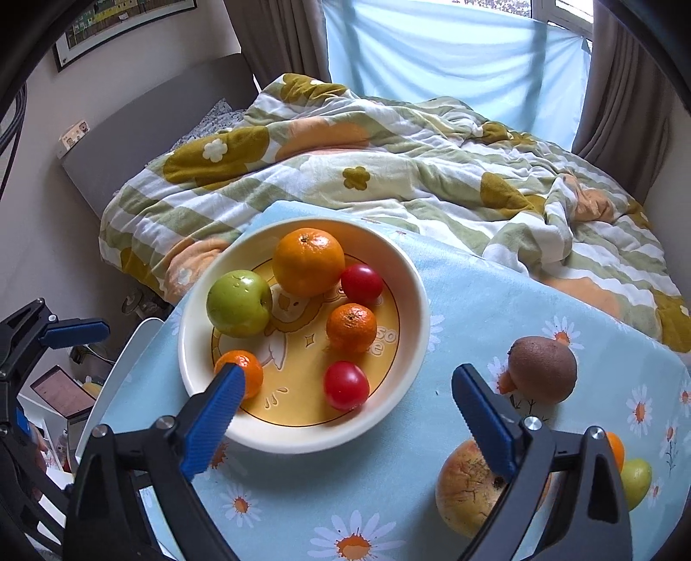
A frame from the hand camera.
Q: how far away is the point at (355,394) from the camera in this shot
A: Close to 16.0 cm.
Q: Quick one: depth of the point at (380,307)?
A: 21.5 cm, roughly.
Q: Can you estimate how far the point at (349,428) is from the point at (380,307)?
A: Estimated: 10.3 cm.
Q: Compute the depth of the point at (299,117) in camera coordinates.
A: It's 72.5 cm away.
